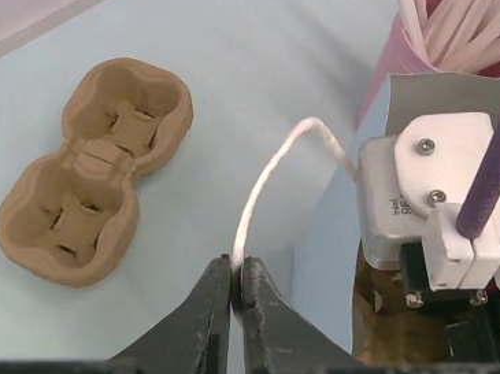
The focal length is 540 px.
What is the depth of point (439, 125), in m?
0.166
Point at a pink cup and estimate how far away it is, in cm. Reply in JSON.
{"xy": [397, 59], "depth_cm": 42.0}
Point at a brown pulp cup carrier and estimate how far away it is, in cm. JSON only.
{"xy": [66, 222], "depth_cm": 48.0}
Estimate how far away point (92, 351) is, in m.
0.458
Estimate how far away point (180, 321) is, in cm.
9.8
